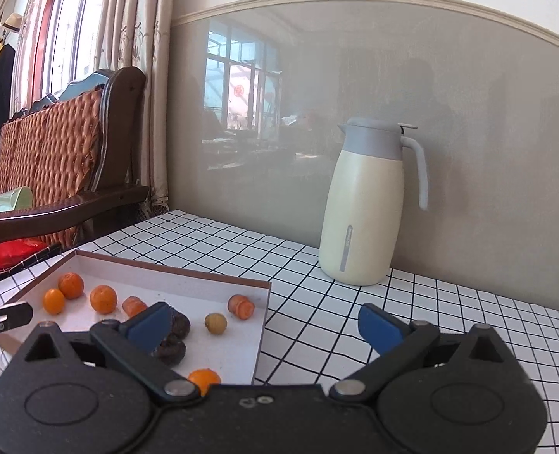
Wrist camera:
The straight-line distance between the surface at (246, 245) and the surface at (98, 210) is 370 mm.
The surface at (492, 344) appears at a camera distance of 69 mm.
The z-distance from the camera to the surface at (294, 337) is 348 mm.
